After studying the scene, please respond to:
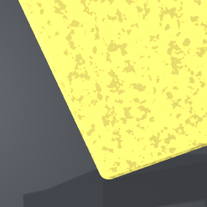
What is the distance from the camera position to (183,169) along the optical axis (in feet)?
0.454

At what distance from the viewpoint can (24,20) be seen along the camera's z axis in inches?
4.86

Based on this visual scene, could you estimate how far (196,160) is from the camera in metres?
0.137

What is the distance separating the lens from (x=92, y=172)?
0.141 metres

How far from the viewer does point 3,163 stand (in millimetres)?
141

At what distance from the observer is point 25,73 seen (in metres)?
0.129

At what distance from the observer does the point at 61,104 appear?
0.132 m
